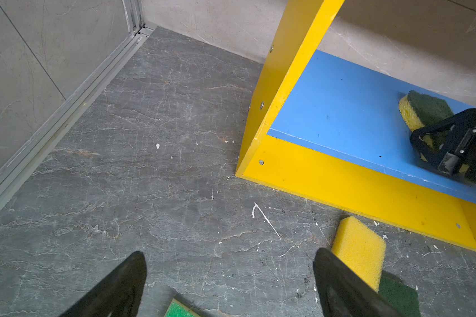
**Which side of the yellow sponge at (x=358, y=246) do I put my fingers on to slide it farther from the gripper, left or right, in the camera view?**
left

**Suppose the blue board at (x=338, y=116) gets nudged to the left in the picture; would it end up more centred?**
yes

